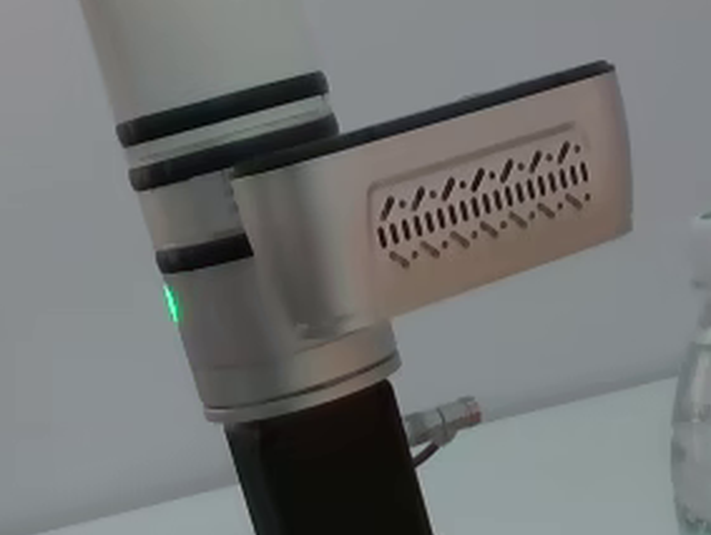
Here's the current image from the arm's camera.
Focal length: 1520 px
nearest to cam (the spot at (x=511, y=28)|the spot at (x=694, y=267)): the spot at (x=694, y=267)
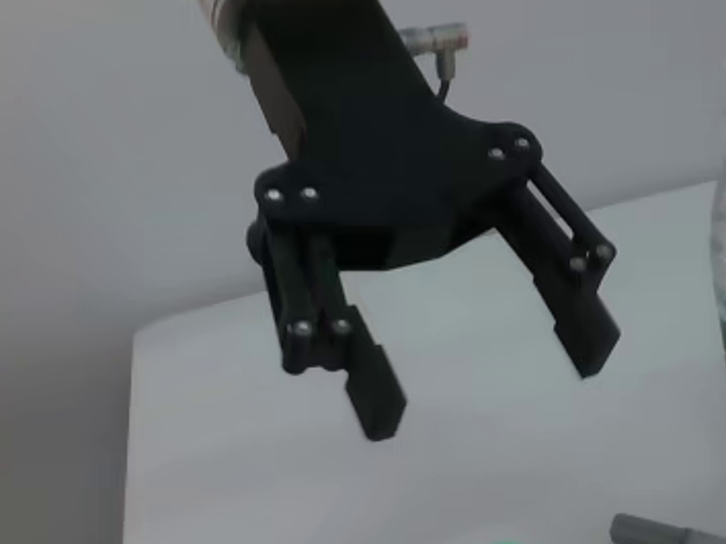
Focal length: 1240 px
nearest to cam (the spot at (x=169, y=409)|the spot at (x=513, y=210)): the spot at (x=513, y=210)
